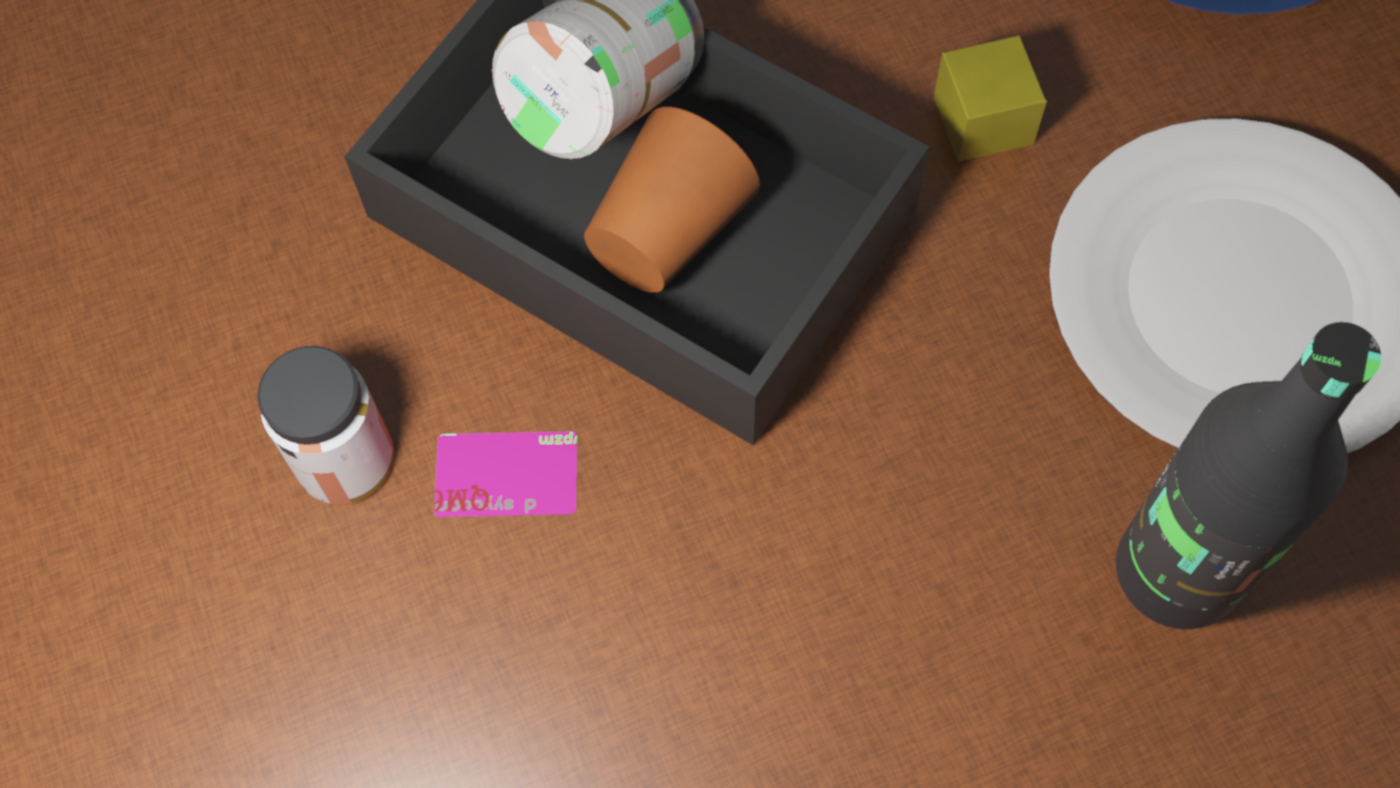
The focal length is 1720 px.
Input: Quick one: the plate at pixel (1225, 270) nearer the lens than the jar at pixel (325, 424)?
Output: Nope.
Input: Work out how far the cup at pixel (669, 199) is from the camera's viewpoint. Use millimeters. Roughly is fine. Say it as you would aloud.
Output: One thousand forty-one millimetres.
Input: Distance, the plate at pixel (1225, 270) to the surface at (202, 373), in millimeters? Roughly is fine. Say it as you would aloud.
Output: Six hundred fifty-four millimetres.
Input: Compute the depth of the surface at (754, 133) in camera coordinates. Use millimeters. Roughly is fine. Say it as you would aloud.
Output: One thousand one hundred forty-six millimetres.
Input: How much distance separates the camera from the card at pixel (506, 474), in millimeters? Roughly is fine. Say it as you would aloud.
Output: One thousand fifty-two millimetres.
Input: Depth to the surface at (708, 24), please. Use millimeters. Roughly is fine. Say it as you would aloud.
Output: One thousand one hundred eighty-six millimetres.
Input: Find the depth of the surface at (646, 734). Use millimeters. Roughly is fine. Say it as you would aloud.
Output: Nine hundred eighty-seven millimetres.
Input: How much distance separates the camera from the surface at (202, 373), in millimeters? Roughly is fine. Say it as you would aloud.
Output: One thousand eighty-four millimetres.
